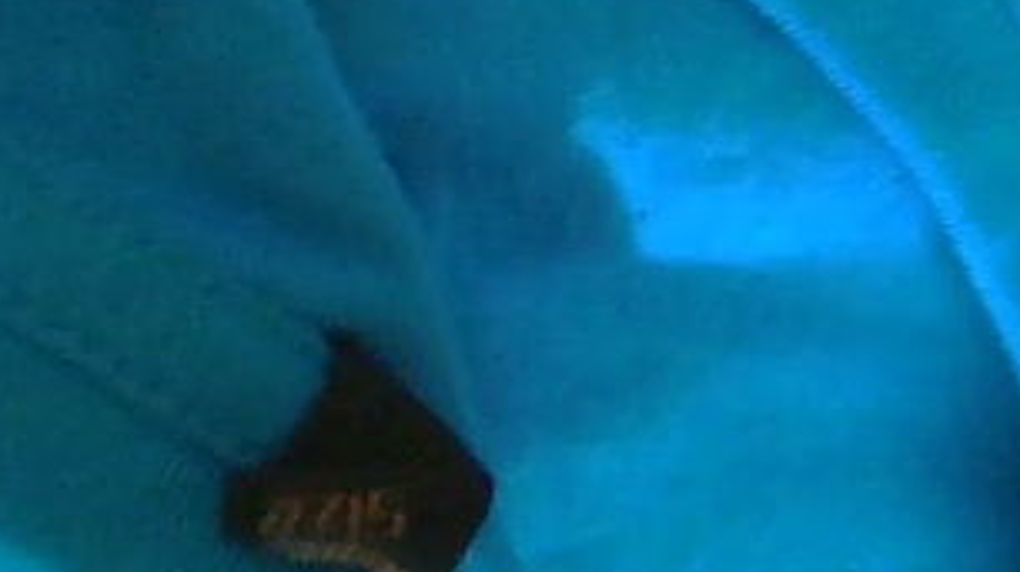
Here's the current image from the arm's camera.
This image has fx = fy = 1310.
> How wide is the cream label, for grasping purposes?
Not in frame.
